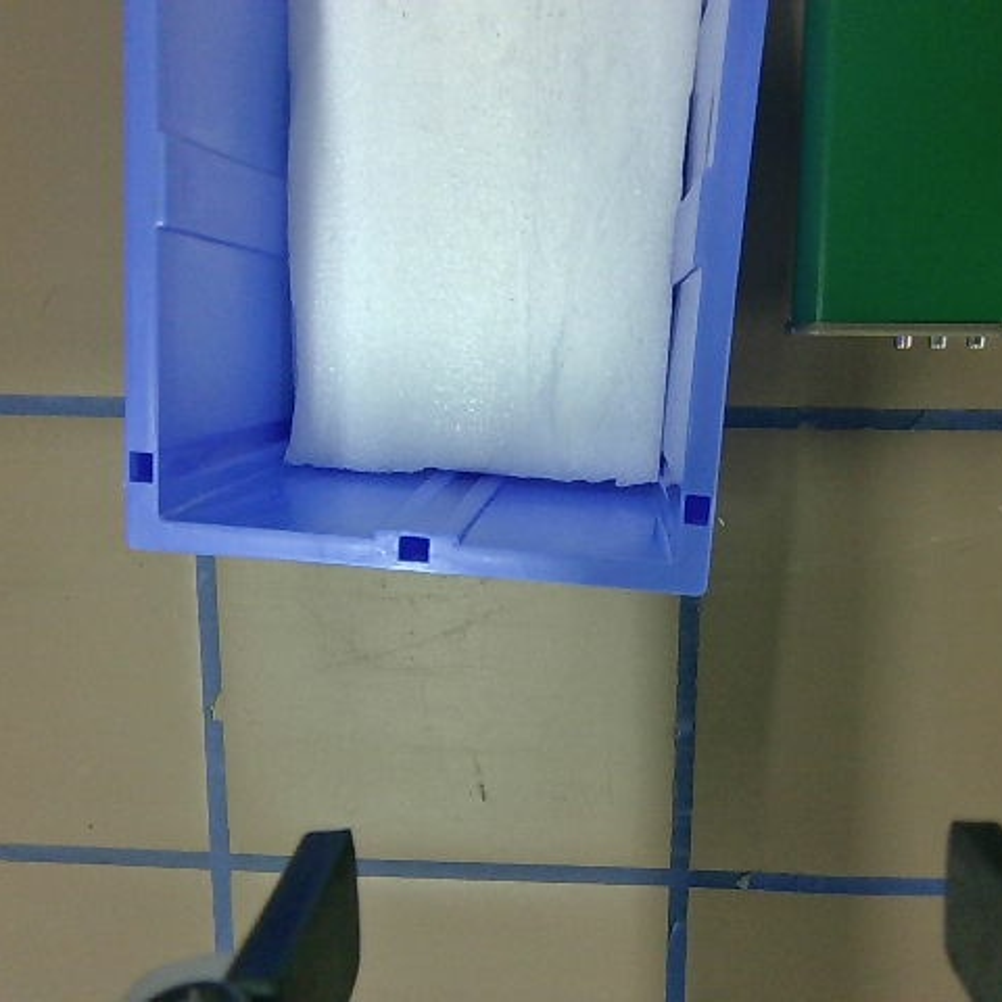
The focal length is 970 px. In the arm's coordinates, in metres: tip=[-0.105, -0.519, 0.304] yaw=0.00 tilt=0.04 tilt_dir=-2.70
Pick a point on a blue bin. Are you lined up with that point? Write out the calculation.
Blue bin: at (213, 489)
Where the gripper would land: (622, 538)
Error right in the image ≈ -0.155 m
Error up in the image ≈ 0.039 m
Image right, in the arm's axes = (cos(yaw), sin(yaw)) = (cos(0.00), sin(0.00)) = (1.000, 0.000)
Image up, in the arm's axes = (-sin(yaw), cos(yaw)) = (0.000, 1.000)
Move = error right · image right + error up · image up = -0.155 · (1.000, 0.000) + 0.039 · (0.000, 1.000) = (-0.155, 0.039) m
Goal = tip + move = (-0.105, -0.519) + (-0.155, 0.039) = (-0.260, -0.480) m
Length of the move = √((-0.155)² + 0.039²) = 0.160 m
Lined up (within 0.02 m)? 0.160 ≥ 0.02, so no
